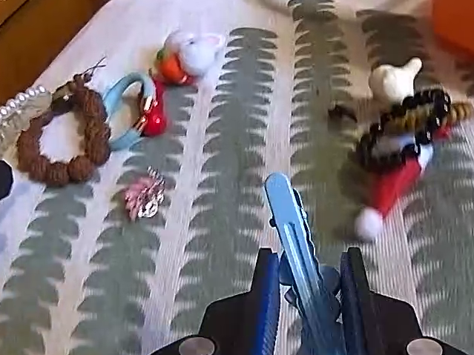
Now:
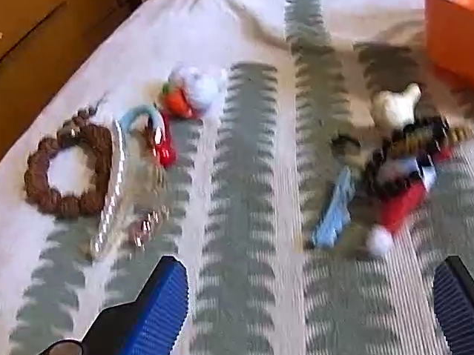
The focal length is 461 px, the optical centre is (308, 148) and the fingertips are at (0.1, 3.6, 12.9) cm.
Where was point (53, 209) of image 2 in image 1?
[43, 177]
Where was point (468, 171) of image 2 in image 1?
[468, 152]
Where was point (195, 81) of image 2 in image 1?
[190, 47]
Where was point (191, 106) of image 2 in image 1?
[186, 72]
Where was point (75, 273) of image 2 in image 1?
[62, 244]
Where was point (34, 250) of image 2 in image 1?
[24, 219]
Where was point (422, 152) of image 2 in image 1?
[421, 129]
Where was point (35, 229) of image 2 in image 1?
[26, 197]
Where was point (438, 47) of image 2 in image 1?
[442, 19]
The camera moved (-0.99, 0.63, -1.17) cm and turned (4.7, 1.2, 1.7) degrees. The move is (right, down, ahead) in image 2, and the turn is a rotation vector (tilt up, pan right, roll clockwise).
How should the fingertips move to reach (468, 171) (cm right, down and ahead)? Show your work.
Match in image 1: (468, 152)
Lens distortion: too large to triangulate
Depth ≈ 26.7 cm
Right of the camera ≈ 9.7 cm
Down from the camera ≈ 1.4 cm
From the fingertips = (right, down, depth) − fingertips = (9.7, 1.4, 26.7) − (0.1, 3.6, 12.9) = (9.6, -2.2, 13.8) cm
Would closing now pinch that exact spot? no
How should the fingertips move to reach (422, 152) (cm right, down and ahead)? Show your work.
Match in image 1: (421, 129)
Lens distortion: too large to triangulate
Depth ≈ 25.5 cm
Right of the camera ≈ 6.5 cm
Down from the camera ≈ 0.3 cm
From the fingertips = (right, down, depth) − fingertips = (6.5, 0.3, 25.5) − (0.1, 3.6, 12.9) = (6.4, -3.3, 12.6) cm
Would closing now pinch that exact spot? no
